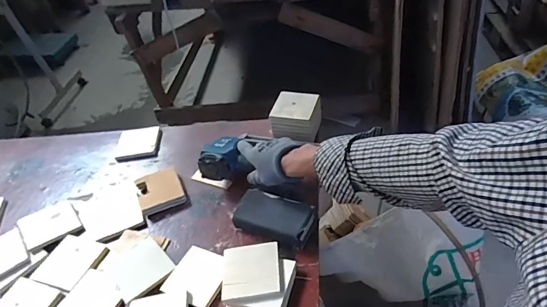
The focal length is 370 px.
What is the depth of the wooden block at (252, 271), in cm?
59.6
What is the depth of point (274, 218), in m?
0.648
